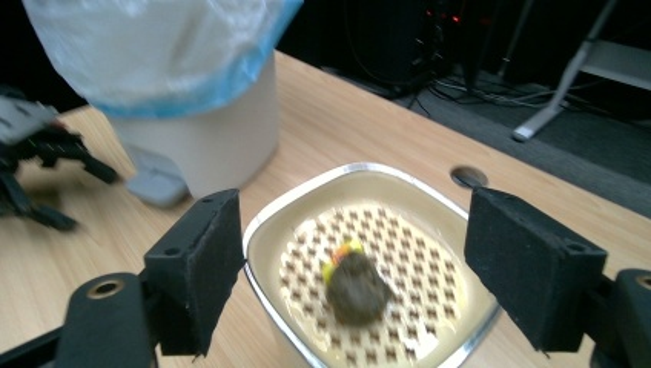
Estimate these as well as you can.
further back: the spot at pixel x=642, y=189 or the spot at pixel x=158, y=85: the spot at pixel x=642, y=189
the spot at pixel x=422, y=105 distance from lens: 6.1 feet
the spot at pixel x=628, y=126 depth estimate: 5.6 feet
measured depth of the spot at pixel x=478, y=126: 5.6 feet
